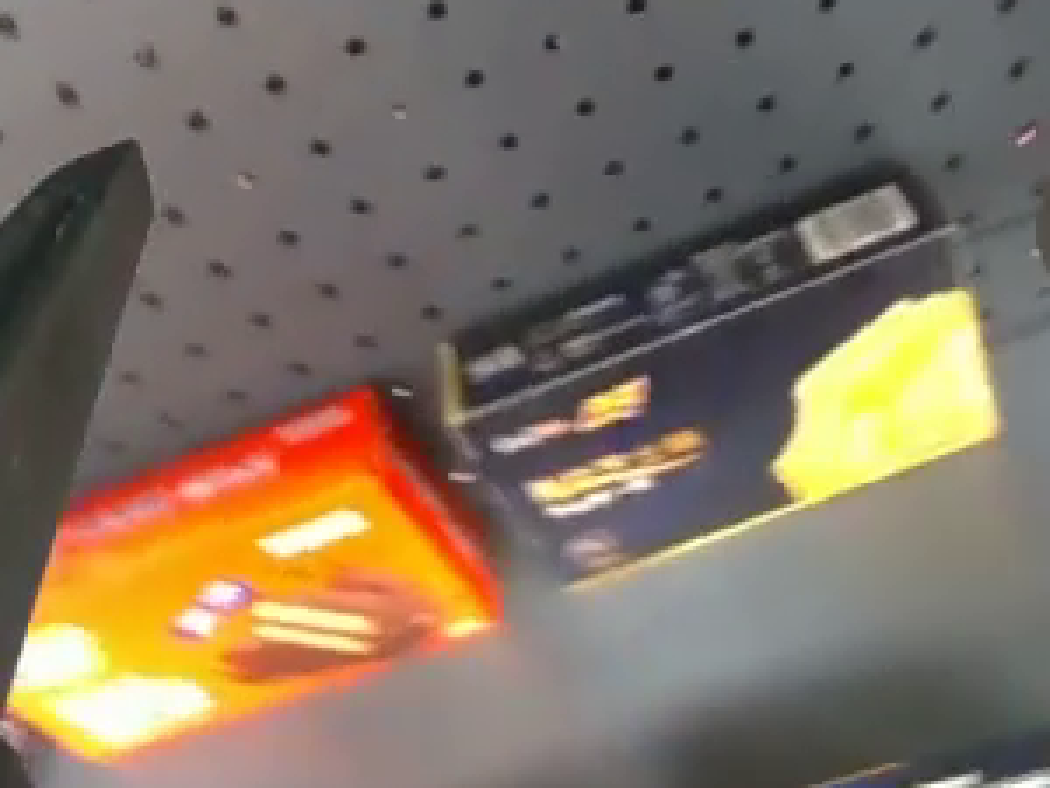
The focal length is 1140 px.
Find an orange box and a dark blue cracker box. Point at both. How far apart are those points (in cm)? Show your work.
Orange box: pixel (260, 572), depth ≈ 38.4 cm
Dark blue cracker box: pixel (740, 379), depth ≈ 35.3 cm
Gap across the image ≈ 17.0 cm
Depth gap = 38.4 − 35.3 = 3.1 cm
Straight-line distance = √(gap across the image² + depth gap²) = √(17.0² + 3.1²) = 17.3 cm
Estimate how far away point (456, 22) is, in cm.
31.5
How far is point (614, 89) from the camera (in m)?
0.33
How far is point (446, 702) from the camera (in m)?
0.41
